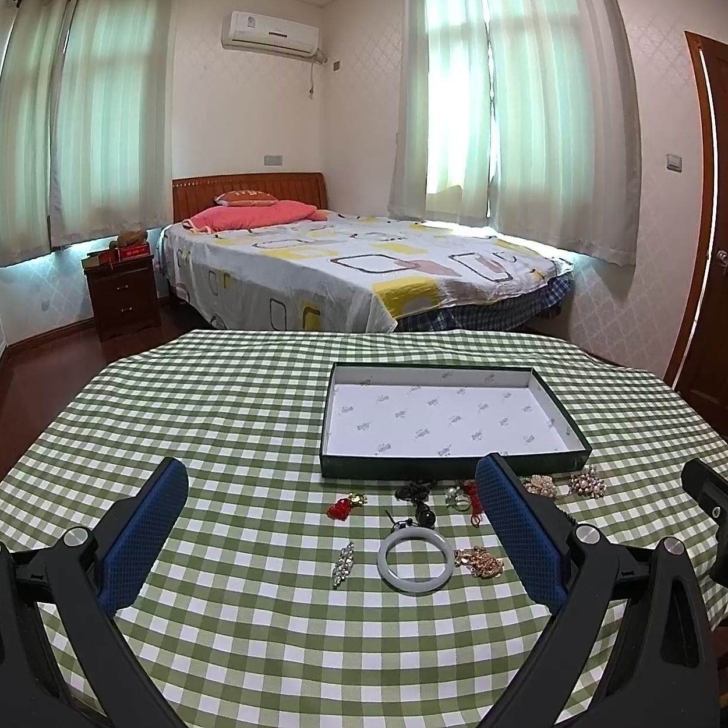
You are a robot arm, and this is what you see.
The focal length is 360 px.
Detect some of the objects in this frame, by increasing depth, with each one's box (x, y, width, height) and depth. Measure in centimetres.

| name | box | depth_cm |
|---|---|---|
| white jade bangle | [376, 526, 79, 68] | 24.8 |
| gold jewelry piece | [455, 547, 49, 32] | 26.5 |
| silver brooch | [331, 541, 23, 48] | 27.4 |
| red beaded pendant | [326, 497, 27, 24] | 32.9 |
| black cord necklace | [395, 482, 41, 47] | 34.6 |
| green open box | [320, 363, 272, 117] | 46.4 |
| bed | [158, 174, 414, 159] | 90.9 |
| brown wooden nightstand | [85, 255, 76, 86] | 193.3 |
| pink pillow | [183, 200, 144, 33] | 208.4 |

